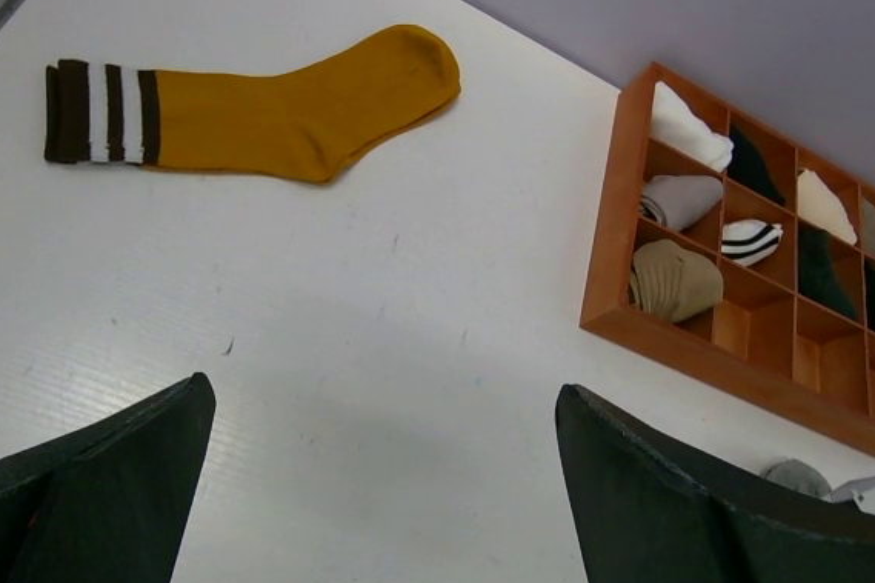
To crop this photo so the sock located at [305, 123] stays in but the striped cuff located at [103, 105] is cut off, which side should I trim from, left or right? Answer: left
Which gripper side, left or right, should face away from the striped cuff for a sideways push, as the camera sees it? Answer: right
